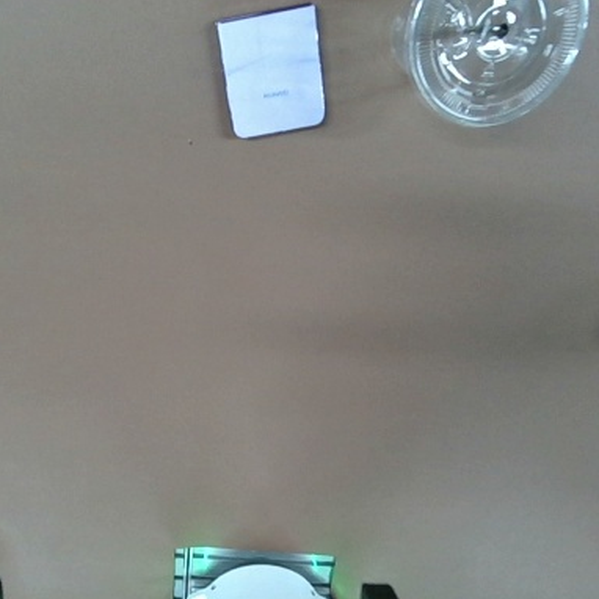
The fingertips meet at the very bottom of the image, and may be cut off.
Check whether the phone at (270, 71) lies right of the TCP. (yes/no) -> Yes.
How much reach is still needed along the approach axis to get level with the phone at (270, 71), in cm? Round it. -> 34 cm.
